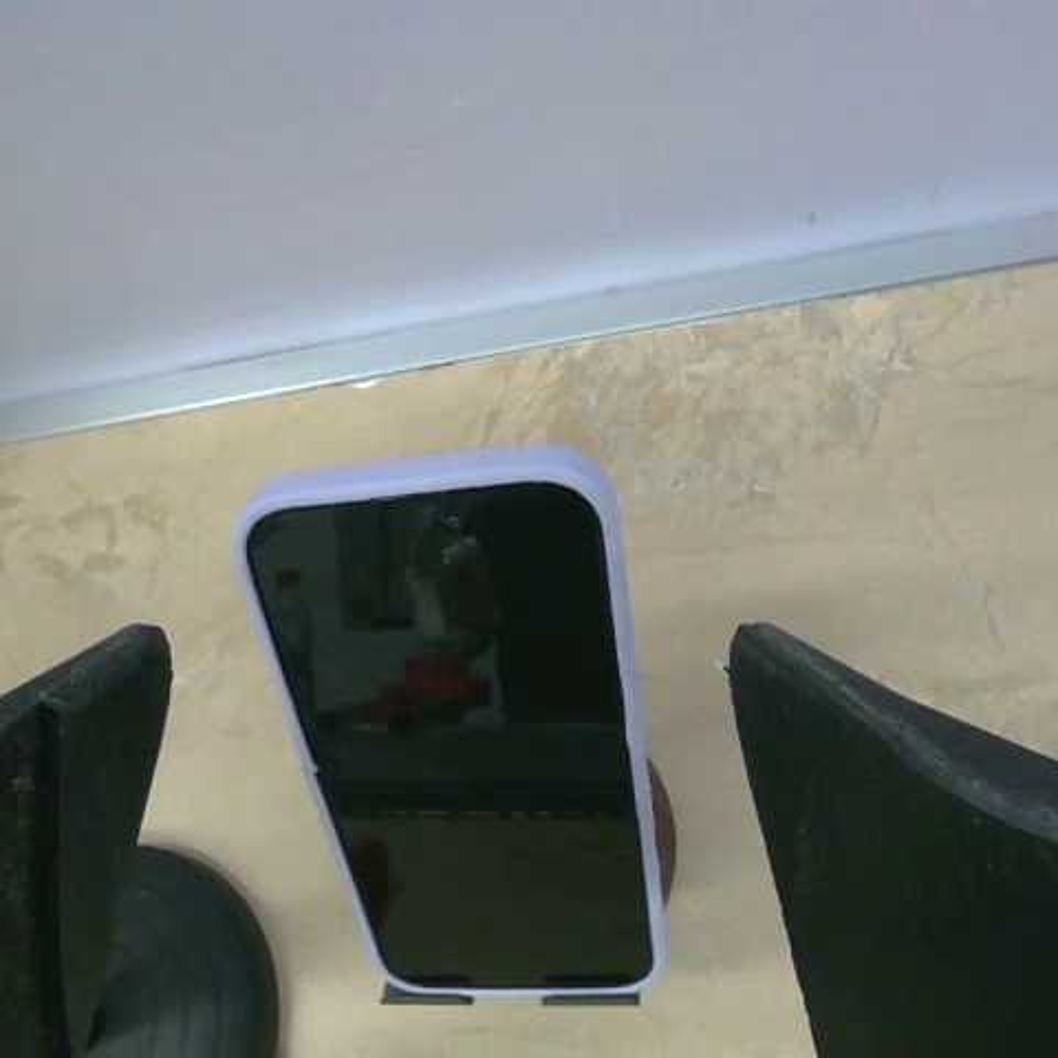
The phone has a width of 7.4 centimeters.
